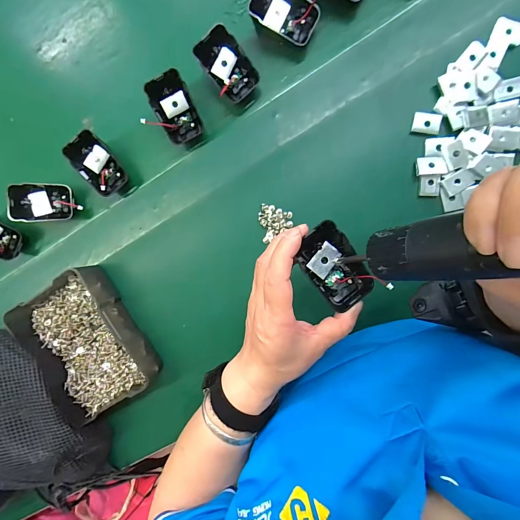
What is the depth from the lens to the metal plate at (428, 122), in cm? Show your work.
Edge pixels: (412, 121), (441, 125)
True size across the line of sight: about 3.0 cm
Apparent size = sqrt((441 - 412)^2 + (125 - 121)^2) = 29 px
Focal length: about 300 px
Depth = focal length * true size / apparent size = 300 * 3.0 / 29 = 31.0 cm
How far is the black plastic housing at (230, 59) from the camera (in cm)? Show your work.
Edge pixels: (206, 35), (247, 98)
True size across the line of sight: about 8.3 cm
Apparent size = sqrt((247 - 206)^2 + (98 - 35)^2) = 75 px
Depth = focal length * true size / apparent size = 300 * 8.3 / 75 = 33.2 cm
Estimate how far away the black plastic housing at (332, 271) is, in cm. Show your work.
Edge pixels: (308, 233), (362, 300)
True size across the line of sight: about 7.1 cm
Apparent size = sqrt((362 - 308)^2 + (300 - 233)^2) = 86 px
Depth = focal length * true size / apparent size = 300 * 7.1 / 86 = 24.8 cm
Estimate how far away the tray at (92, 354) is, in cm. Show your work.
Edge pixels: (54, 279), (131, 398)
True size across the line of sight: about 17.4 cm
Apparent size = sqrt((131 - 54)^2 + (398 - 279)^2) = 142 px
Depth = focal length * true size / apparent size = 300 * 17.4 / 142 = 36.8 cm
